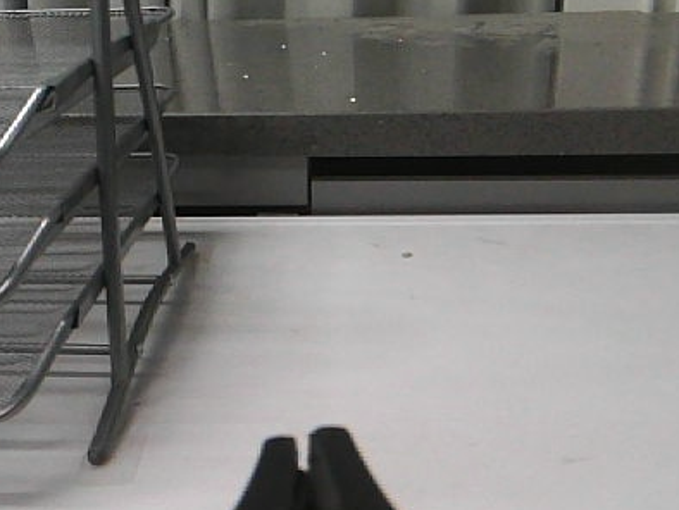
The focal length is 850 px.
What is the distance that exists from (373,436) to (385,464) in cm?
2.4

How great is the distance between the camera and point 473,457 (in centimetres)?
44.0

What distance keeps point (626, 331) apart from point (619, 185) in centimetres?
21.9

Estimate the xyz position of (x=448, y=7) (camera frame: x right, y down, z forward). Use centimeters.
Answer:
(16.2, -36.8, 128.4)

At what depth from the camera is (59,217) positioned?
409 millimetres

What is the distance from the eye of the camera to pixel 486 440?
1.484 feet

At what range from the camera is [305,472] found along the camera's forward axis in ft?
0.328

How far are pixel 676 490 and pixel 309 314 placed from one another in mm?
259

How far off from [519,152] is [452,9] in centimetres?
62.3

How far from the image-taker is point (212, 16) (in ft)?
4.232

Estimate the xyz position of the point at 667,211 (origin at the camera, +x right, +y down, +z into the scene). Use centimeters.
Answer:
(28.2, -3.8, 75.2)

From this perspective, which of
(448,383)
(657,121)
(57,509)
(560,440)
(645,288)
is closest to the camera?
(57,509)

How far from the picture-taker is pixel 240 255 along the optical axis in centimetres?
67.7

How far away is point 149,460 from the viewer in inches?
17.20

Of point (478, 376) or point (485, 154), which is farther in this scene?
point (485, 154)

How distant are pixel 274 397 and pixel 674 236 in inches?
15.18

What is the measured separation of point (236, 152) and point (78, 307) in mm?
320

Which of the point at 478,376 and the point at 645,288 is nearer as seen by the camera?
the point at 478,376

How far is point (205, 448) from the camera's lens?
44.7 centimetres

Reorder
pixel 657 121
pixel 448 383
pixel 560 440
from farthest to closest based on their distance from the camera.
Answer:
pixel 657 121, pixel 448 383, pixel 560 440

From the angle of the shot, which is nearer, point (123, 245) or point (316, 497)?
point (316, 497)

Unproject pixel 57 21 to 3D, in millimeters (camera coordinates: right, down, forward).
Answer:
(-231, -191, 691)

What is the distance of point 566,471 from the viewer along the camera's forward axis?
429 millimetres
